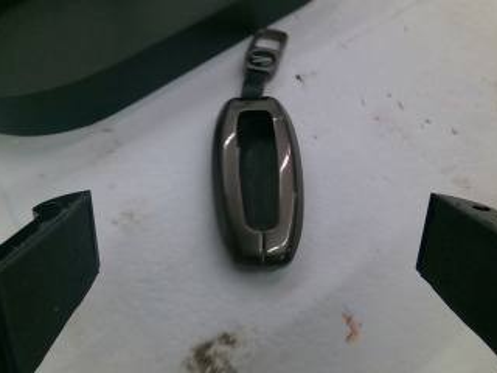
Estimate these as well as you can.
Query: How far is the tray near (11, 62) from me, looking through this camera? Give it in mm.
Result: The tray near (11, 62) sits about 213 millimetres away.
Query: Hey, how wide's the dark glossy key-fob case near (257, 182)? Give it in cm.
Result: Looks like 3.8 centimetres.
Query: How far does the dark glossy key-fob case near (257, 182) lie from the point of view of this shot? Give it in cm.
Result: Roughly 15.3 centimetres from the viewpoint.
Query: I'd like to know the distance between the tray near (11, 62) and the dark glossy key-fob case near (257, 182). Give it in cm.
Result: Roughly 17.9 centimetres in a straight line.
